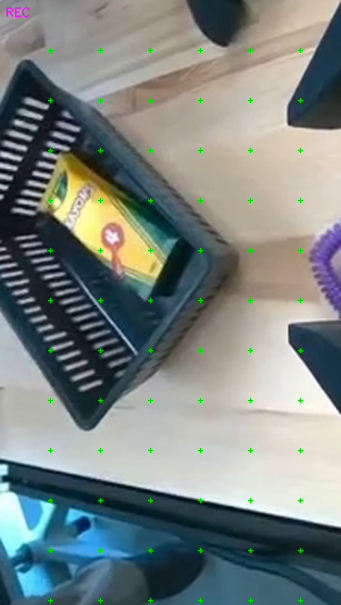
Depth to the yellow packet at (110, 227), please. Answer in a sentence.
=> The estimated depth of the yellow packet at (110, 227) from the camera is 29.8 centimetres.
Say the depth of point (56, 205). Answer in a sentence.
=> Looking through the camera, point (56, 205) is about 31.7 centimetres away.
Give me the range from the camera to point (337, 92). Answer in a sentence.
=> From the viewpoint of this photo, point (337, 92) is 8.4 centimetres away.
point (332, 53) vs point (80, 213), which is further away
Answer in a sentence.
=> Comparing point (80, 213) and point (332, 53), the more distant object is point (80, 213).
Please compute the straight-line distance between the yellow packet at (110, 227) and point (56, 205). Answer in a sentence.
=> The vector from the yellow packet at (110, 227) to point (56, 205) has a length of 4.0 centimetres.
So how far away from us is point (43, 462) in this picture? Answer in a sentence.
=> The camera's distance to point (43, 462) comes out to 38.1 centimetres.
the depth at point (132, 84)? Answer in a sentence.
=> Along the camera's viewing axis, point (132, 84) is 30.5 centimetres out.
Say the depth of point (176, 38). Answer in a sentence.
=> The depth of point (176, 38) is 28.4 centimetres.
